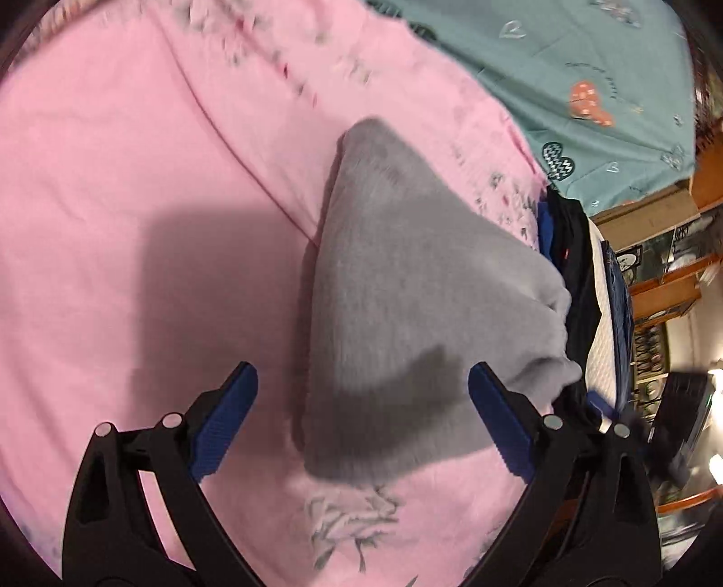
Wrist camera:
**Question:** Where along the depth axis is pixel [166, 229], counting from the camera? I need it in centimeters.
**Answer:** I'd say 12.6 cm.

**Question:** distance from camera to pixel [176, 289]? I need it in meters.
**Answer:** I'd estimate 0.125 m.

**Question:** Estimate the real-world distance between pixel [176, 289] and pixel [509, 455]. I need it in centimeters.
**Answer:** ~16.6 cm

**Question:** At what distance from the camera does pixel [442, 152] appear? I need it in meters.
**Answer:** About 0.310 m.

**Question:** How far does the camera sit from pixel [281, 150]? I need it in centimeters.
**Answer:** 18.0 cm or so.

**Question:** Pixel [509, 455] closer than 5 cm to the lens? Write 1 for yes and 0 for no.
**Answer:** 0

